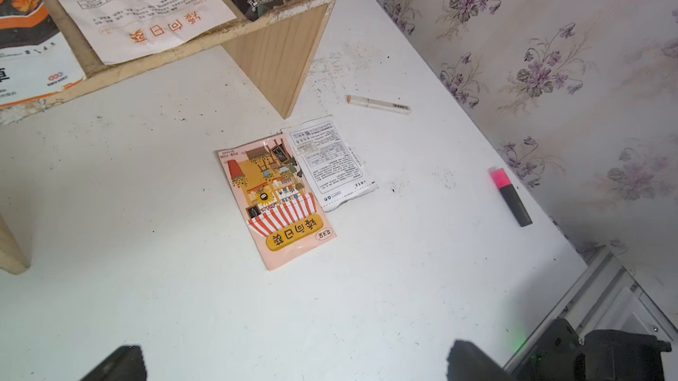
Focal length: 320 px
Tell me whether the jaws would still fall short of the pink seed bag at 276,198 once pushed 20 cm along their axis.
yes
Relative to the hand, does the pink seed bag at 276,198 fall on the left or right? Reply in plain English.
For the pink seed bag at 276,198, it's left.
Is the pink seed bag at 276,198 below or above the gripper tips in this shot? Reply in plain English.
In the shot, the pink seed bag at 276,198 is above the gripper tips.
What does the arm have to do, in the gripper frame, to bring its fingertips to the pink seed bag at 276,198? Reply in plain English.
Go 3.0 cm to the left, 14.2 cm down and 33.4 cm forward.
